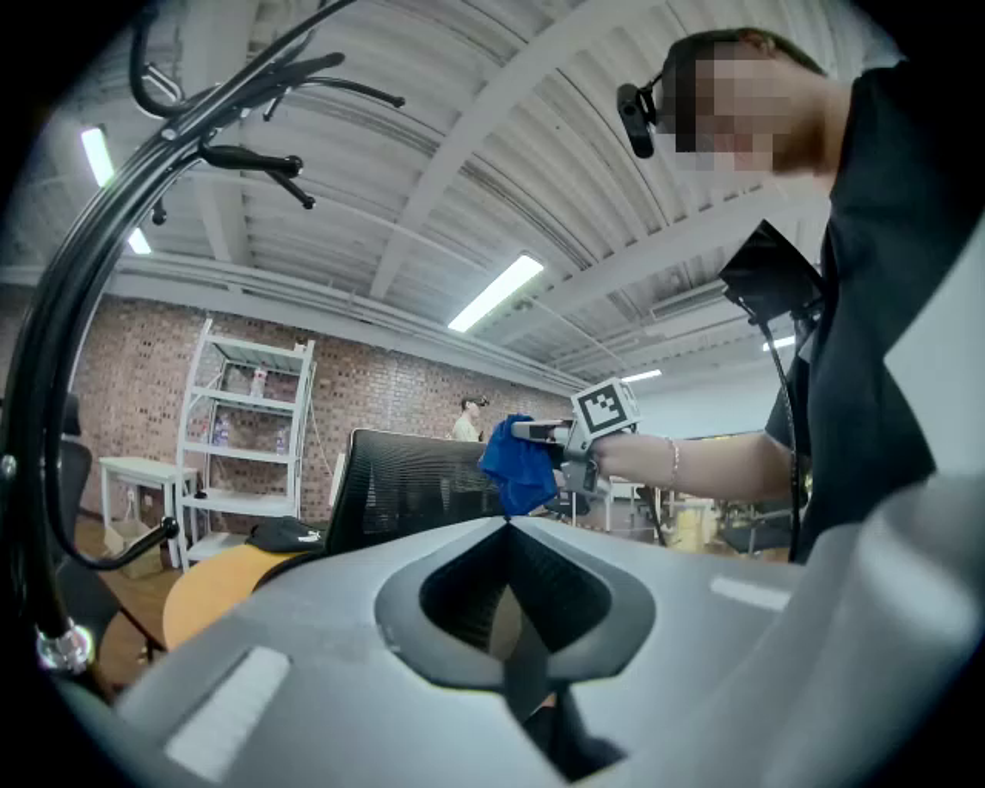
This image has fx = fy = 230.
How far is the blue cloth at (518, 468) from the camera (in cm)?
38.0
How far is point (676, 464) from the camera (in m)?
0.241
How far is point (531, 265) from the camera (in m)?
1.484
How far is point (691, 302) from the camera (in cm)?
212.9
